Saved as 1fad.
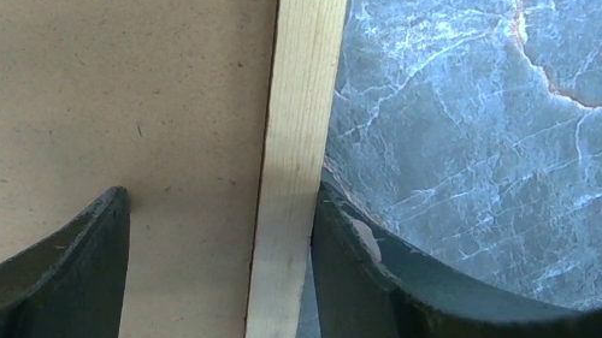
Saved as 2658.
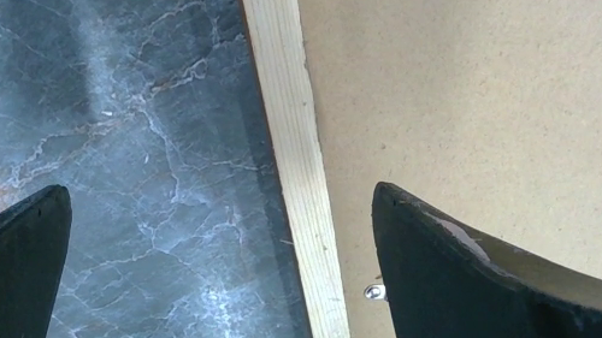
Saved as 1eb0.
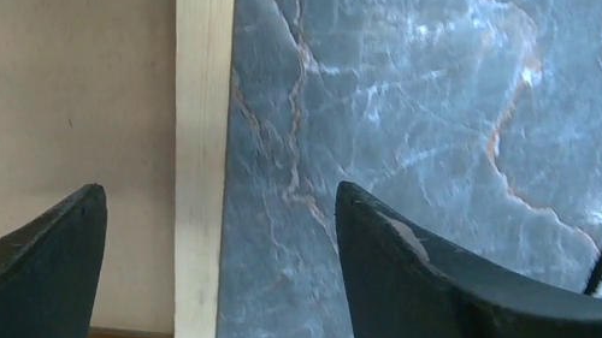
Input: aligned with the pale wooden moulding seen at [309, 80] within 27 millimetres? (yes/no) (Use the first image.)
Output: No.
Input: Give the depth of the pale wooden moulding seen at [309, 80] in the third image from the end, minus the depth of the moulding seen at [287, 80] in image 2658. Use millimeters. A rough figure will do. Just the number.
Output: -31
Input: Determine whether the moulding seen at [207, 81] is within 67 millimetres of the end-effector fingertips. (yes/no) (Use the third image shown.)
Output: Yes.
